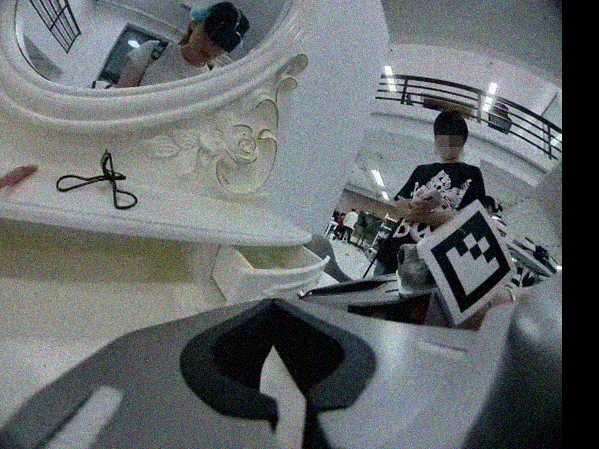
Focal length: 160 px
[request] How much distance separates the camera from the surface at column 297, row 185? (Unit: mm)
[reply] 454 millimetres
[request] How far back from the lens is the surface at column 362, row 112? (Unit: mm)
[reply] 566 millimetres
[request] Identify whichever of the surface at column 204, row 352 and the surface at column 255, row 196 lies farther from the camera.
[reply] the surface at column 255, row 196
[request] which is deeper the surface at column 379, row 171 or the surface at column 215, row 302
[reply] the surface at column 379, row 171
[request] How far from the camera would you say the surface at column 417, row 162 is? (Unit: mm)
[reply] 2736 millimetres
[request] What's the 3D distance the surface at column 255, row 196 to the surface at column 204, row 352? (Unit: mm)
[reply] 290 millimetres
